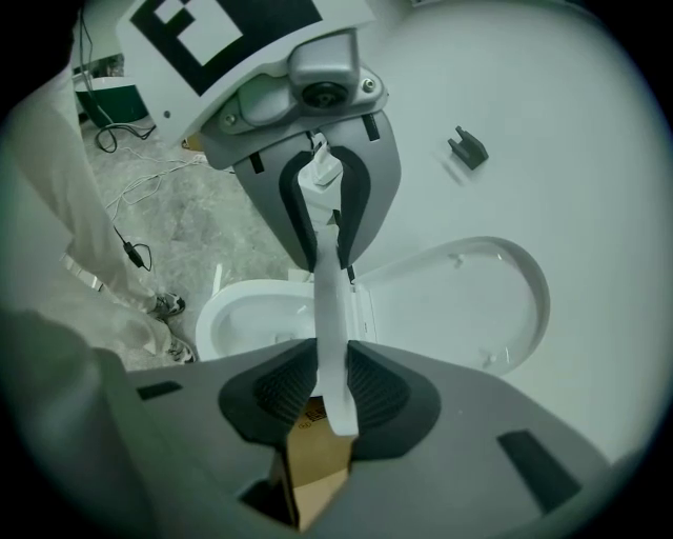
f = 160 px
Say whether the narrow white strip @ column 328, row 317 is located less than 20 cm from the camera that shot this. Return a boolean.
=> True
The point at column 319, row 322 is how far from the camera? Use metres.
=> 0.12
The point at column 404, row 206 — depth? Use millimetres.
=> 817
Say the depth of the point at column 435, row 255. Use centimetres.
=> 41
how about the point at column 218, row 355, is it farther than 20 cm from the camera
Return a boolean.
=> True
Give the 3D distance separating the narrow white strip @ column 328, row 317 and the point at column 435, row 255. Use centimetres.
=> 41
